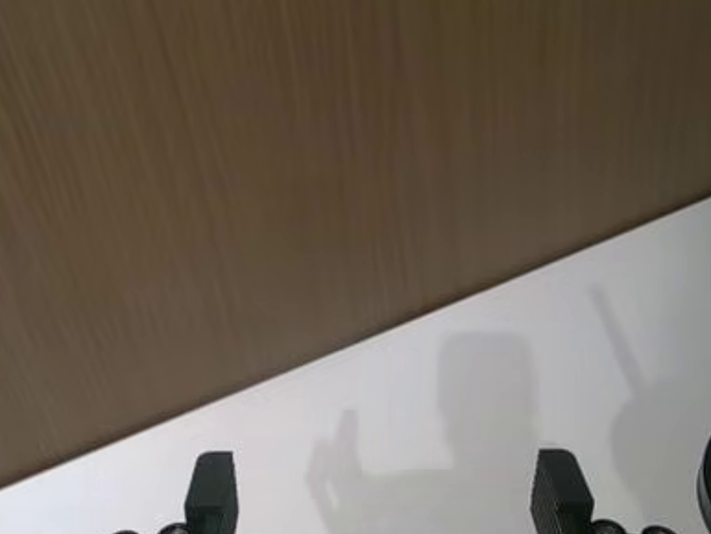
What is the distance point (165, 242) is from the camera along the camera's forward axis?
1.176 ft

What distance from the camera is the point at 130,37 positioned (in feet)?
1.019

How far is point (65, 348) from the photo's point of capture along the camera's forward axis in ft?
1.165

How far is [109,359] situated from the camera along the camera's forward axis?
0.370m

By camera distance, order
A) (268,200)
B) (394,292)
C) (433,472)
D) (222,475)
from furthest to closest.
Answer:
(394,292)
(268,200)
(433,472)
(222,475)

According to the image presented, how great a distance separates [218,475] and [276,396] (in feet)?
0.752

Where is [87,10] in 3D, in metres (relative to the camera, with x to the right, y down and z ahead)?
(-0.107, -0.102, 0.298)

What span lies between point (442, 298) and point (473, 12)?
6.85 inches

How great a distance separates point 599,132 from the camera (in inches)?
18.91

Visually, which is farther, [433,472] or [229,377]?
[229,377]

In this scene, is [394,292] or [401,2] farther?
[394,292]

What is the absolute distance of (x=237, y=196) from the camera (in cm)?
36.8

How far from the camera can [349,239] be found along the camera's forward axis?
0.416 metres

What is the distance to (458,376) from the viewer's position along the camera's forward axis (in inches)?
15.51

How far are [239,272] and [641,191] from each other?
311mm

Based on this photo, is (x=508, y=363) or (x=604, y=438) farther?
(x=508, y=363)

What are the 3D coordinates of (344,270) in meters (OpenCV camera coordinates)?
(-0.006, 0.003, 0.423)

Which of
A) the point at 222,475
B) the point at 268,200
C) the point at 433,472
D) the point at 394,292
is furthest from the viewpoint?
the point at 394,292

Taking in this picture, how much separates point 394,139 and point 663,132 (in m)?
0.226

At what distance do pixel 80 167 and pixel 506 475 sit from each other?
23.6 cm

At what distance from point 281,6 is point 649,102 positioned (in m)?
0.276

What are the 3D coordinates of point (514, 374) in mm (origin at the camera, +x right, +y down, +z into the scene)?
(86, 58, 390)

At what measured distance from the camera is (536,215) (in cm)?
48.5
